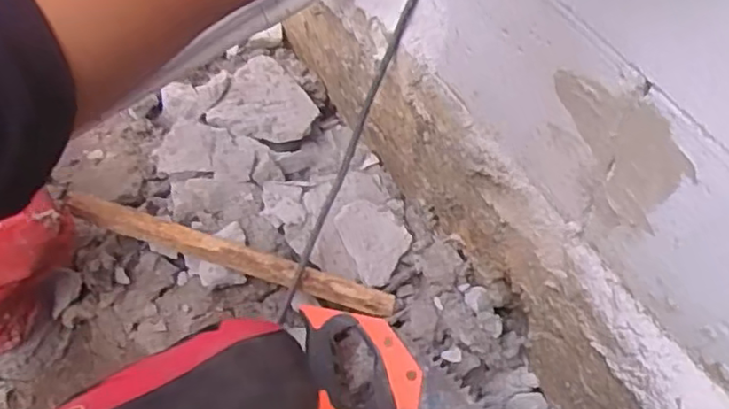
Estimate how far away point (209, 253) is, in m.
0.739
